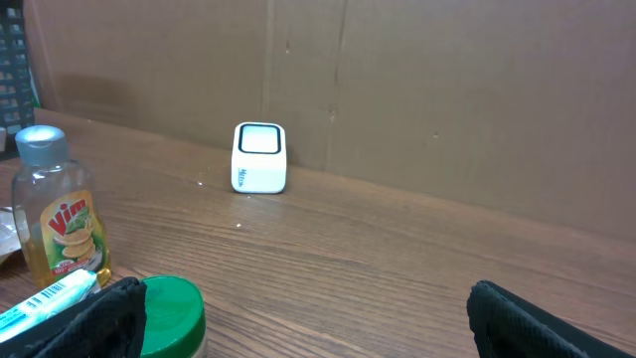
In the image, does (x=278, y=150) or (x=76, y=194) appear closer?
(x=76, y=194)

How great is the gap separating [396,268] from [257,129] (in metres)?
0.332

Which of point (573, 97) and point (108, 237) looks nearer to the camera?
point (108, 237)

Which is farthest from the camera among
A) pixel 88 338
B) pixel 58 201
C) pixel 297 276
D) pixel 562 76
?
pixel 562 76

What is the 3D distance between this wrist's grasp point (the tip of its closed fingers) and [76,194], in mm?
281

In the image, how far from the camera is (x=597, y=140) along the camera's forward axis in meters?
0.486

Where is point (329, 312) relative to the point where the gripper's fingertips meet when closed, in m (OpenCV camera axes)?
(0.015, 0.104, 0.235)

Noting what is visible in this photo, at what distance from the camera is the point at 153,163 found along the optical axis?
0.608 meters

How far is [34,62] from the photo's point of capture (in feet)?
2.713

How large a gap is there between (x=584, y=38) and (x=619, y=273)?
332mm

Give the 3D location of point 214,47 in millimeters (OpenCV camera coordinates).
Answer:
(-201, -260, 641)

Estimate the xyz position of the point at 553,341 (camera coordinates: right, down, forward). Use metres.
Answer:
(0.047, 0.032, 0.063)

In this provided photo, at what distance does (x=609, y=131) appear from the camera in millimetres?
476

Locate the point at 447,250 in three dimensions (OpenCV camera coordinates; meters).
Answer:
(0.187, 0.102, 0.454)

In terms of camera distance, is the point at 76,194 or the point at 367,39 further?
the point at 367,39

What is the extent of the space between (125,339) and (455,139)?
561mm

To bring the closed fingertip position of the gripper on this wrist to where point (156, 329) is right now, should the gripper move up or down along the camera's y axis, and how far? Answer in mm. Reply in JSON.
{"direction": "down", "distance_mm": 60}

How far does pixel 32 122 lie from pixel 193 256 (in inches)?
18.58

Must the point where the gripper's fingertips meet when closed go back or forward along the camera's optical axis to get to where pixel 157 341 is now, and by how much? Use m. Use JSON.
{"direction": "forward", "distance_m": 0.098}

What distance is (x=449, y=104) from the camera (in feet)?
1.758

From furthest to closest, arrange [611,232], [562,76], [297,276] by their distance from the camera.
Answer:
1. [611,232]
2. [562,76]
3. [297,276]

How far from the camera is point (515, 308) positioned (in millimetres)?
75

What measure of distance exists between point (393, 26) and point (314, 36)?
136 millimetres

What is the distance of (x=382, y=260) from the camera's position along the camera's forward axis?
1.369 feet

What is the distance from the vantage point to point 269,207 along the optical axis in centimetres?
50.8

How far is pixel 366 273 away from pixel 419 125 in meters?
0.296

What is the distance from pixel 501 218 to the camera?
55.4 centimetres
